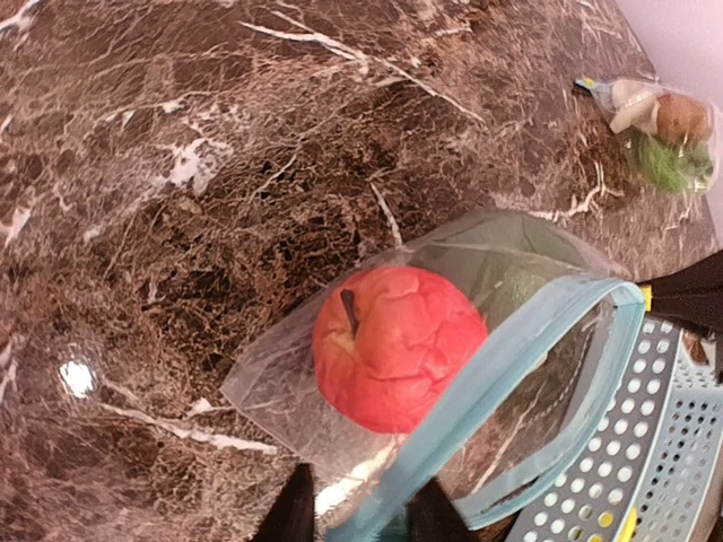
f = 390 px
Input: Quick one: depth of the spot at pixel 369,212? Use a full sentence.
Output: Along the camera's viewing axis, the spot at pixel 369,212 is 20.2 centimeters out.
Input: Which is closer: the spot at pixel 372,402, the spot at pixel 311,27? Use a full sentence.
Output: From the camera's viewpoint, the closer of the spot at pixel 372,402 and the spot at pixel 311,27 is the spot at pixel 372,402.
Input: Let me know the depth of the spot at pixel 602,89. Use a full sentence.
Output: Relative to the camera, the spot at pixel 602,89 sits at a depth of 30.9 centimeters.
